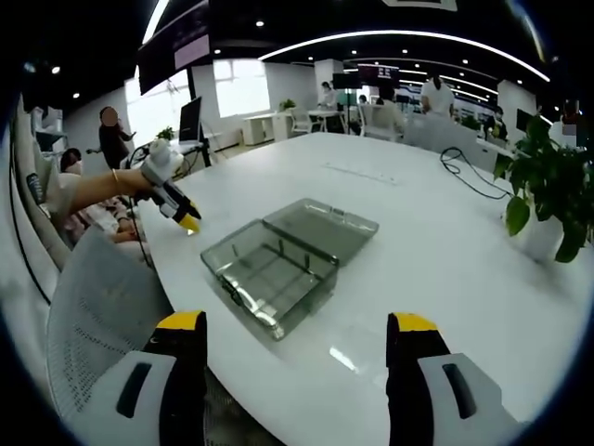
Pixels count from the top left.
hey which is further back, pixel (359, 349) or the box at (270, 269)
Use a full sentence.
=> Between pixel (359, 349) and the box at (270, 269), the object deeper in the scene is the box at (270, 269).
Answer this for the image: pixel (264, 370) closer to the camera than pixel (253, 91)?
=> yes
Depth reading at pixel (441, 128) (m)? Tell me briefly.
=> In camera coordinates, pixel (441, 128) has a depth of 0.766 m.
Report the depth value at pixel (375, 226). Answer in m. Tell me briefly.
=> Measured from the camera, pixel (375, 226) is 0.297 m away.
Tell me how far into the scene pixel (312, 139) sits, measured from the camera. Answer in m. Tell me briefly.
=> The depth of pixel (312, 139) is 1.031 m.
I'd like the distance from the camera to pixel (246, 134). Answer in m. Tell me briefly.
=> The camera depth at pixel (246, 134) is 4.327 m.
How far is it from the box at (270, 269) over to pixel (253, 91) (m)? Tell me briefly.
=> From the box at (270, 269) to pixel (253, 91) it is 5.633 m.
